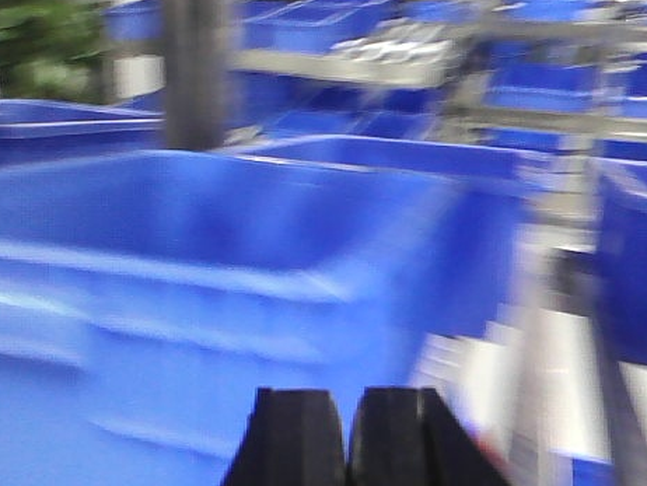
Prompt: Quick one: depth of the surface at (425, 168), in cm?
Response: Roughly 113cm from the viewpoint.

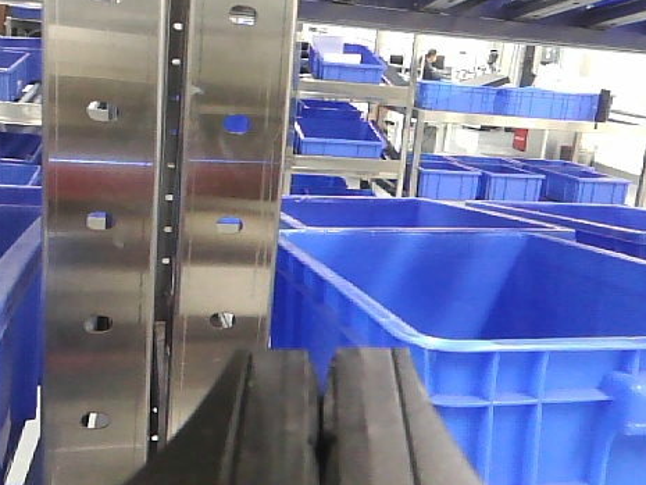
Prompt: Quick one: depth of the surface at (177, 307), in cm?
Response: Roughly 33cm from the viewpoint.

